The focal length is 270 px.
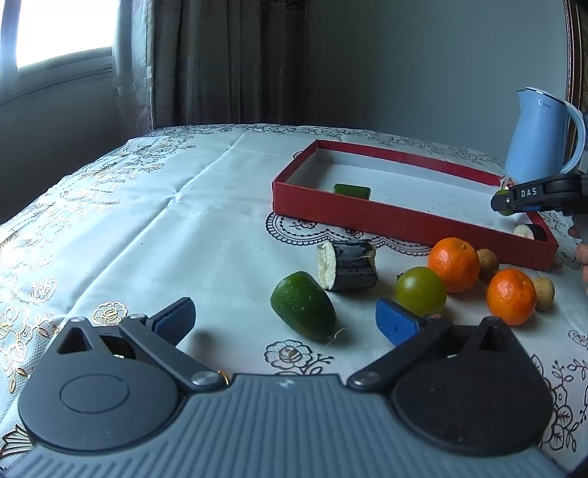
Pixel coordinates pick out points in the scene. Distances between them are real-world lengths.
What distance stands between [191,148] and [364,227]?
0.372 m

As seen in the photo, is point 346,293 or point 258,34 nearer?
point 346,293

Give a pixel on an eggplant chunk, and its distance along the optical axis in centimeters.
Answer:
(347, 265), 17.2 centimeters

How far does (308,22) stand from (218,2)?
606mm

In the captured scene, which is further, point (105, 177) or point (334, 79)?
point (334, 79)

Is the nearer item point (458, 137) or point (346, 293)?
point (346, 293)

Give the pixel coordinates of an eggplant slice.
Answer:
[531, 232]

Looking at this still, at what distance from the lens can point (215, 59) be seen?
0.751 m

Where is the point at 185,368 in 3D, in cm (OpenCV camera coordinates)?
(-2.8, 3.7, 6.5)

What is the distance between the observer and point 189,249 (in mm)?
222

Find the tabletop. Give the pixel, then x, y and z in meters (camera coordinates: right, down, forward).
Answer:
[147,221], at (-0.144, -0.013, 0.258)

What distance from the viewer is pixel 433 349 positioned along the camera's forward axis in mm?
75

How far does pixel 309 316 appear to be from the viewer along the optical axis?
0.475 ft

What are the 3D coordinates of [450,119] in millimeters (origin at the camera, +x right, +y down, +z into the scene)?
(737, -517, 999)

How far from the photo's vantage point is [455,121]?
39.01 inches

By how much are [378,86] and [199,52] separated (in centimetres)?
81.5

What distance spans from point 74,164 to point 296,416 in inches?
35.56

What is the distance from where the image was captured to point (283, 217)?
0.893 ft

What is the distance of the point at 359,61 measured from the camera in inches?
41.98

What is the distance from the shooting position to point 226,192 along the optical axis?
0.314 m
